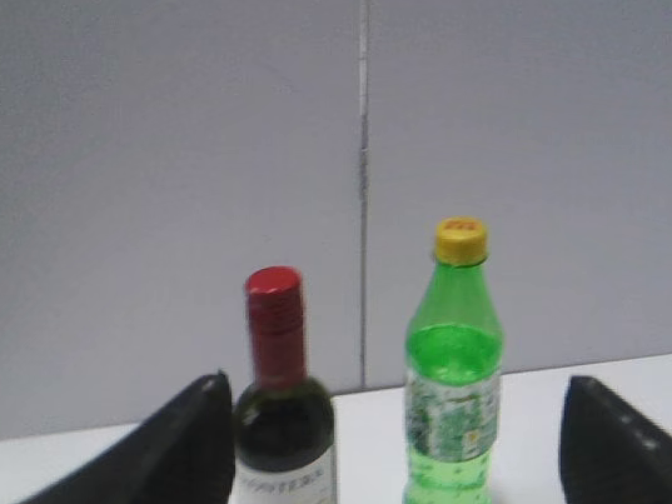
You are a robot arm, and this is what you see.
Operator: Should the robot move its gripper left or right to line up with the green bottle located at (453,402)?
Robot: right
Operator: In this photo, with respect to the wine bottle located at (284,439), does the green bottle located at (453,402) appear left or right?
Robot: right
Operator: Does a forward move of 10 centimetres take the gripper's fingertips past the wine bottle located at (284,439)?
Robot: no
